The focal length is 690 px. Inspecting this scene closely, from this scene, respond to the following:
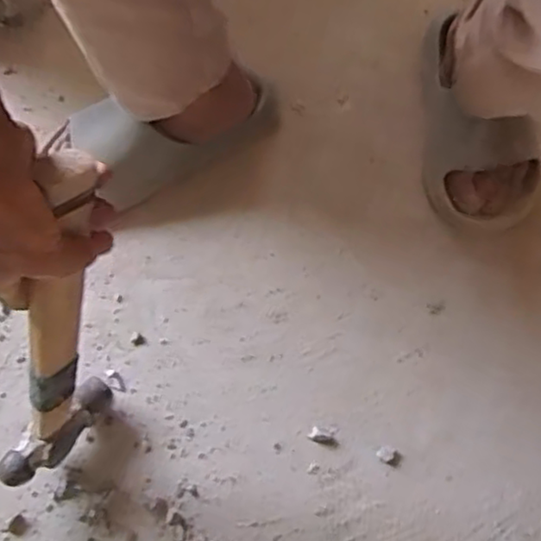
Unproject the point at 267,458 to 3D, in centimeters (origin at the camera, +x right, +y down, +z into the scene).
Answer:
(-0.3, 16.4, 61.1)

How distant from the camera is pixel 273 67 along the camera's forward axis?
0.785 metres

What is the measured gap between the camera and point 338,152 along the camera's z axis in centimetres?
75.7

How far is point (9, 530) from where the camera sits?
568 millimetres

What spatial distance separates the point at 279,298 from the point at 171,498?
20.8 centimetres

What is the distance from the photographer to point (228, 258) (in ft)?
2.264

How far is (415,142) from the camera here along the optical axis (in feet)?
2.515

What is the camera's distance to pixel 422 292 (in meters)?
0.690

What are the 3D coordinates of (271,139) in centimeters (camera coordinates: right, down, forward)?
(0.1, -14.4, 75.3)

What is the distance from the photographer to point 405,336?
0.667 metres

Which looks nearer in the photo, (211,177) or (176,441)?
(176,441)

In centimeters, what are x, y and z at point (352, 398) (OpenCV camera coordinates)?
(7.4, 11.5, 63.6)

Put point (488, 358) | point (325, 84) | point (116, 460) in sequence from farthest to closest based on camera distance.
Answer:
point (325, 84) → point (488, 358) → point (116, 460)

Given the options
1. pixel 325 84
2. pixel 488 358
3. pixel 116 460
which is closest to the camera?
pixel 116 460

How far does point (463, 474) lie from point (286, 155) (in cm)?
36.1

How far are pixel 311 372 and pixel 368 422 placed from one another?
6.7cm

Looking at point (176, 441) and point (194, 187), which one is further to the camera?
point (194, 187)

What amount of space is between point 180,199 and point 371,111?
0.245 metres

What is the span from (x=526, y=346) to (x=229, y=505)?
31.3 centimetres

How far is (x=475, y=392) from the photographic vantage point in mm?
646

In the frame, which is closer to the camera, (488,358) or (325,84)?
(488,358)

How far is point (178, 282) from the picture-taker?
2.223ft

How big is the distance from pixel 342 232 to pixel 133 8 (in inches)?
12.43
